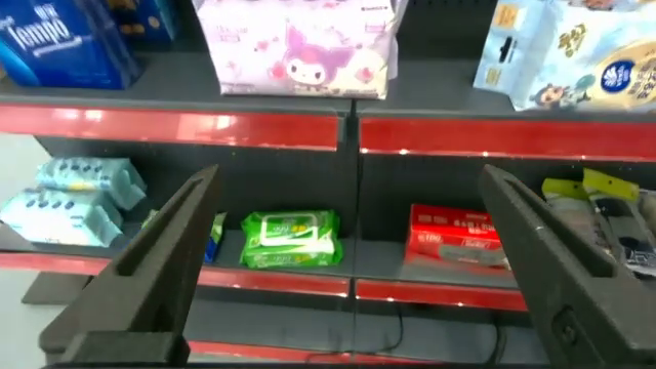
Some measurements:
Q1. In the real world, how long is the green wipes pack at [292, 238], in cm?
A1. 19.7 centimetres

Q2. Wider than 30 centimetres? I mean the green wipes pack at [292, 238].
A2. no

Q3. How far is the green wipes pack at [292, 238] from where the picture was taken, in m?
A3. 0.709 metres

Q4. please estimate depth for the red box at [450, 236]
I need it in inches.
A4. 24.0 inches

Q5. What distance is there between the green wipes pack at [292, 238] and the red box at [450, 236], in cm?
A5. 31.4 centimetres

